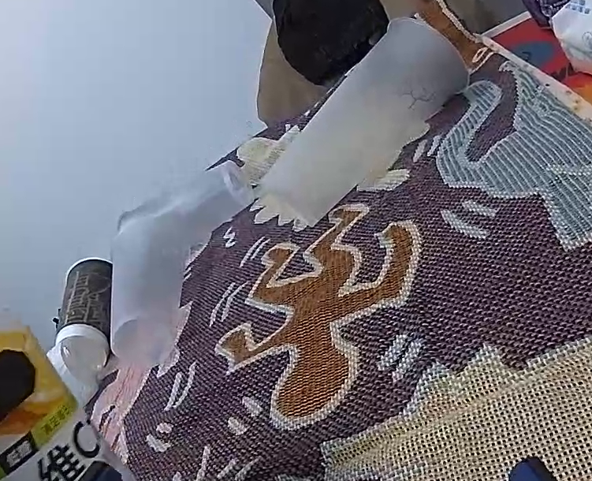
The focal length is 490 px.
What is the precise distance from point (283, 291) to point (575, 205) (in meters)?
0.21

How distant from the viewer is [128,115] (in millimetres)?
1860

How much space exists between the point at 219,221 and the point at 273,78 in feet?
2.19

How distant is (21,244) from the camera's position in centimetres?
217.2

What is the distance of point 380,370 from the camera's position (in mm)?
223

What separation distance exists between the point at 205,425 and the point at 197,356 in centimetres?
8.2

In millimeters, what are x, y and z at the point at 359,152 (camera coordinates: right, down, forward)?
(51, -72, 387)

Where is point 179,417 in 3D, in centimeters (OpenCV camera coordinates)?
(-8.0, 11.8, 30.6)

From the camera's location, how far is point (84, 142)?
1913 millimetres

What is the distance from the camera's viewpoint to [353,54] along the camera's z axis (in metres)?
0.98

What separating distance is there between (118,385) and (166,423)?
0.459 feet

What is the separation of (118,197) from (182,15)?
840 millimetres

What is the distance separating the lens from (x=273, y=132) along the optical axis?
61.3 cm

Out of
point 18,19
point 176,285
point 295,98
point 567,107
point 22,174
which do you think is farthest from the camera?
point 22,174

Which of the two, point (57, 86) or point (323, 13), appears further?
point (57, 86)

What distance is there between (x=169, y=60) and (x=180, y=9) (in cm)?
20.9

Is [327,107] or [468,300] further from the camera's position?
[327,107]

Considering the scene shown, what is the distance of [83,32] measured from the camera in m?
1.67

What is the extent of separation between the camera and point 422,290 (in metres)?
0.25

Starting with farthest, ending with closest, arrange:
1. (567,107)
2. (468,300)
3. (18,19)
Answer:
(18,19) > (567,107) > (468,300)

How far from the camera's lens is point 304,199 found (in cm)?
38.3

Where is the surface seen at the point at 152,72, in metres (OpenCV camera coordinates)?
(-0.556, -0.671, 1.768)

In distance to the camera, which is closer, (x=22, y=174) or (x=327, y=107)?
(x=327, y=107)
